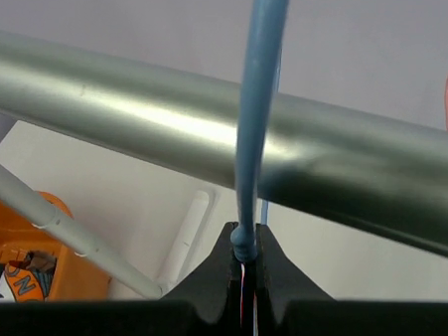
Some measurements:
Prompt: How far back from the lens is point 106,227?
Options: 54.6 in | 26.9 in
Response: 26.9 in

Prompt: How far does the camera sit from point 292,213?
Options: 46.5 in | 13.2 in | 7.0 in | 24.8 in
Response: 24.8 in

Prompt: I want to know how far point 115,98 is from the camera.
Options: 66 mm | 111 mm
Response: 111 mm

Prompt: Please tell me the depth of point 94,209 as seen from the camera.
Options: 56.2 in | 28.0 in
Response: 28.0 in

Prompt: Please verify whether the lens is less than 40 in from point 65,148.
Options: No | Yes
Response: Yes

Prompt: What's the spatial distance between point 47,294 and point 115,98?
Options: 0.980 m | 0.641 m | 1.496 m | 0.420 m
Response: 0.420 m

